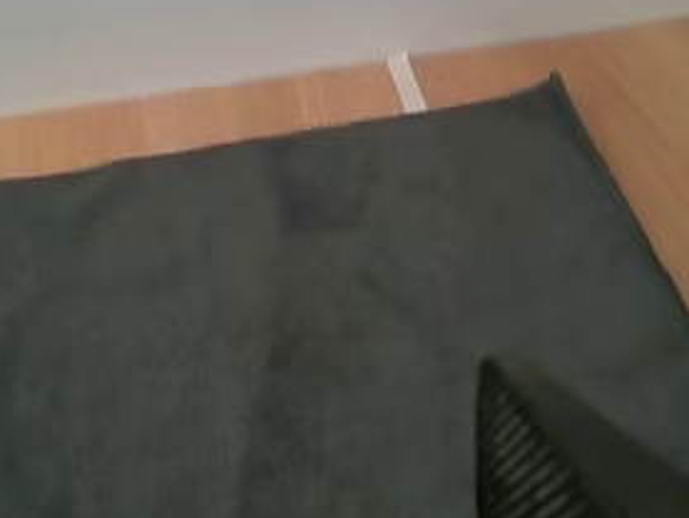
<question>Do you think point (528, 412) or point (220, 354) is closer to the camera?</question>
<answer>The closer one is point (528, 412).</answer>
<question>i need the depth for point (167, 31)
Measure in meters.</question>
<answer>Close to 0.483 metres.</answer>
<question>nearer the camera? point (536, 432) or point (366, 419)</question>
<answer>Point (536, 432) is in front.</answer>
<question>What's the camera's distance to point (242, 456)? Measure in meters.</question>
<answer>It's 0.382 metres away.</answer>
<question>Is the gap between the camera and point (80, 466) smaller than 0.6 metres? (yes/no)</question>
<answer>Yes</answer>
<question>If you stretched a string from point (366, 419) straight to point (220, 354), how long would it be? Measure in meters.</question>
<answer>I get 0.067 metres.</answer>
